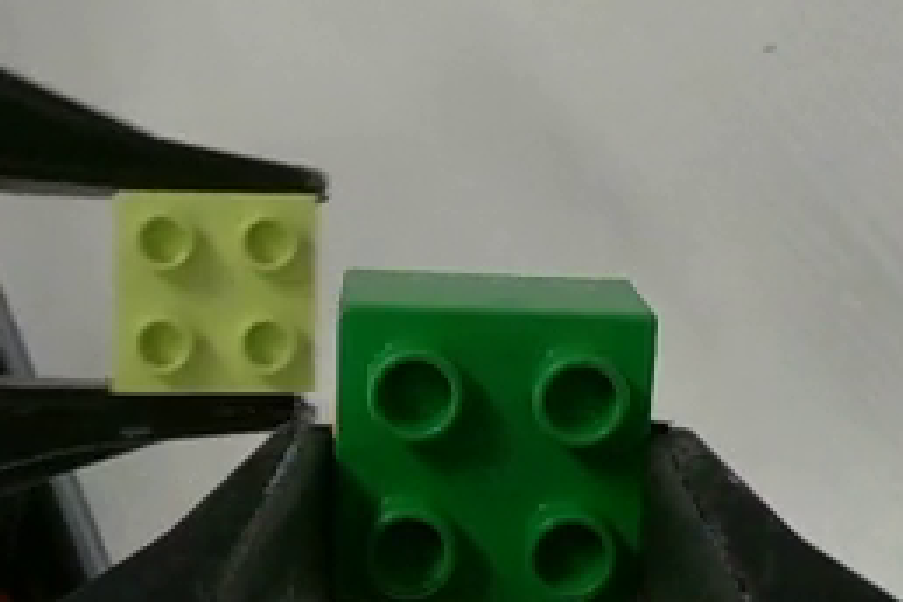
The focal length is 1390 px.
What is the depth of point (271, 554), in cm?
10.7
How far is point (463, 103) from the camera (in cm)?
46.4
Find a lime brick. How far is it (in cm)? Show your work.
Position in the image: (211, 267)
Edges: (118, 291), (314, 295)
Size in pixels = √((314 − 118)² + (295 − 291)²) = 196 px
Real size ≈ 3.0 cm
Depth = focal length × real size / size in pixels = 1390 × 3.0 / 196 = 21.3 cm
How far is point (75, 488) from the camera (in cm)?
56.4
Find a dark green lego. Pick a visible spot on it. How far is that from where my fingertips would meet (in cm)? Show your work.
Where the fingertips would meet: at (485, 454), depth ≈ 14.9 cm
Dark green lego: at (491, 407), depth ≈ 13.5 cm
Ahead = object depth − fingertip depth = 13.5 − 14.9 = -1.4 cm
Right of the fingertips ≈ 0.1 cm
Down from the fingertips ≈ -0.6 cm
Distance = √(ahead² + right² + down²) = √((-1.4)² + 0.1² + (-0.6)²) = 1.5 cm
